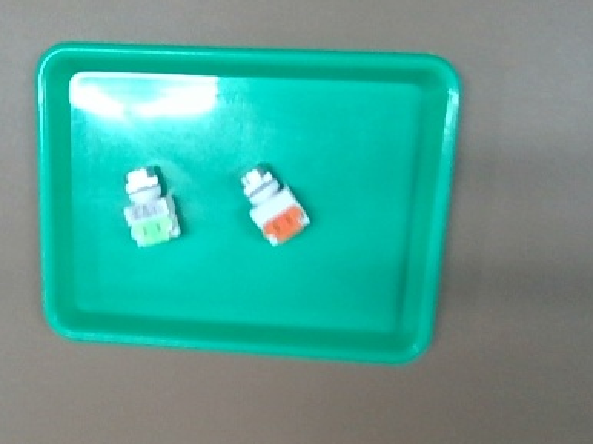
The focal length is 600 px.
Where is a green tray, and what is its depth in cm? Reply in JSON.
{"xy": [351, 128], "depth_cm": 49.1}
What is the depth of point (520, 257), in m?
0.506
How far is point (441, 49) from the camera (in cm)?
47.2
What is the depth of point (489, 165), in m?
0.490
